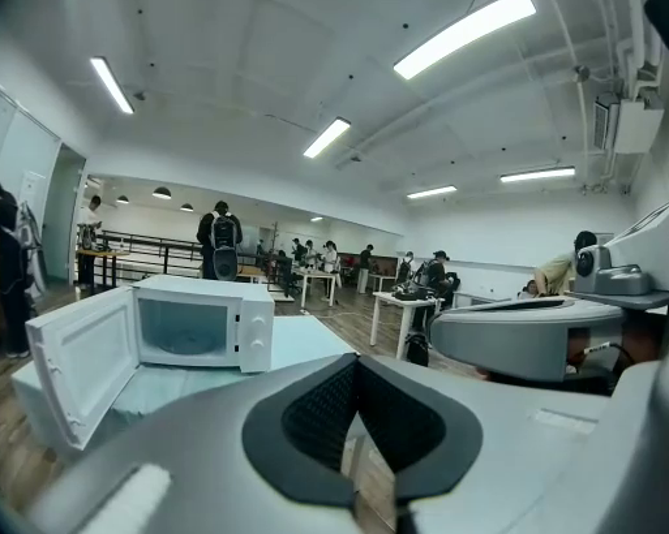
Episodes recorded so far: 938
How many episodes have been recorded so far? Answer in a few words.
938 episodes
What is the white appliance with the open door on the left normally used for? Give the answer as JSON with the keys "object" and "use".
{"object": "microwave", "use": "heating food"}
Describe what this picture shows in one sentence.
A wide-angle view past a gripper with dark jaws shows a white microwave with its door open on a table, in a large room where several people stand around tables under bright ceiling lights.
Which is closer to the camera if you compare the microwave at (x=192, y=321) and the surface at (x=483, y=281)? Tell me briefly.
The microwave at (x=192, y=321), I think.
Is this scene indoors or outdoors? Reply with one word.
Indoors
